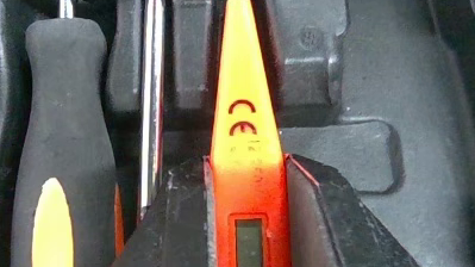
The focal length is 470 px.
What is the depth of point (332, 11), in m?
0.110
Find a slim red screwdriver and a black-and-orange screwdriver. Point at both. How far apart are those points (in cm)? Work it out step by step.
Slim red screwdriver: at (243, 219), depth ≈ 9.1 cm
Black-and-orange screwdriver: at (61, 253), depth ≈ 9.5 cm
Offset across the image ≈ 3.7 cm
Depth offset = 9.5 - 9.1 = 0.4 cm
Total distance = sqrt(offset across the image^2 + depth offset^2) = sqrt(3.7^2 + 0.4^2) = 3.7 cm
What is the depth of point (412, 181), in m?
0.120
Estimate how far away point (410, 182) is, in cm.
12.0
